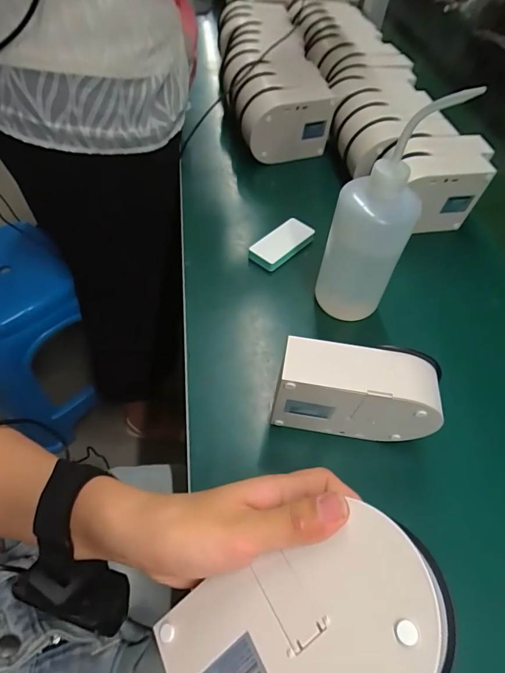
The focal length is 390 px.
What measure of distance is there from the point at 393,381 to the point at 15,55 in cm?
55.4

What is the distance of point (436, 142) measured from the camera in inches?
20.07

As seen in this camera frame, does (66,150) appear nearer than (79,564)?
No

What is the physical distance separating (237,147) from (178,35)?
0.190 meters

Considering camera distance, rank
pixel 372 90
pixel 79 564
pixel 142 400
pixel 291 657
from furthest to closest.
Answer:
pixel 142 400, pixel 372 90, pixel 79 564, pixel 291 657

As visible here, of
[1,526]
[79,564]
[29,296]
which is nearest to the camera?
[79,564]

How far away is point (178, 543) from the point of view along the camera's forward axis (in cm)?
19.3

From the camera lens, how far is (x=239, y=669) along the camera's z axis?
185 mm

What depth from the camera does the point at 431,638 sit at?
0.160 metres

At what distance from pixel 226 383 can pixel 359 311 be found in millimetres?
174

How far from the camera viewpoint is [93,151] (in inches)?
21.44

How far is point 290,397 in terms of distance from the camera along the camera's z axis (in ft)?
1.052

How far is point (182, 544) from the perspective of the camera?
19.3 centimetres

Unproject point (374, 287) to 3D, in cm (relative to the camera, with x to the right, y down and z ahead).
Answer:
(13.2, -5.3, 42.3)

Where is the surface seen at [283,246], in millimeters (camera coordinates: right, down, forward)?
(39, -115, 499)

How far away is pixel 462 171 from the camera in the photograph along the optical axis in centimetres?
47.5

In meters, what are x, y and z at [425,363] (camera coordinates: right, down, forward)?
(0.139, 0.022, 0.315)

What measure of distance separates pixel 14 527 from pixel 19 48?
51.5cm

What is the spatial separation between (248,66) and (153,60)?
16.9 cm

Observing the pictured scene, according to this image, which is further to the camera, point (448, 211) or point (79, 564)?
point (448, 211)

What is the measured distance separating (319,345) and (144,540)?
0.186 meters

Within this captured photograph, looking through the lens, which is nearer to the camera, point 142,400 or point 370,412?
point 370,412

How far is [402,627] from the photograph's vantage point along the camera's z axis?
0.540 feet
